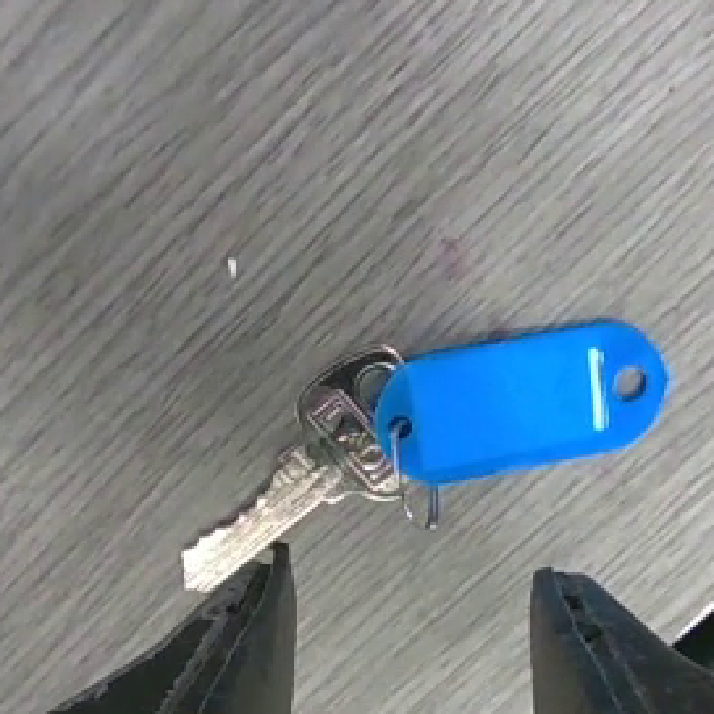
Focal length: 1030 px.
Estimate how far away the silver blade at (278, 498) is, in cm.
17.4
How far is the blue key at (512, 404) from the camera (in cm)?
17.1
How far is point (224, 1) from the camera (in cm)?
14.1
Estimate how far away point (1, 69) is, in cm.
14.0
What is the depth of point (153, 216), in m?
0.15
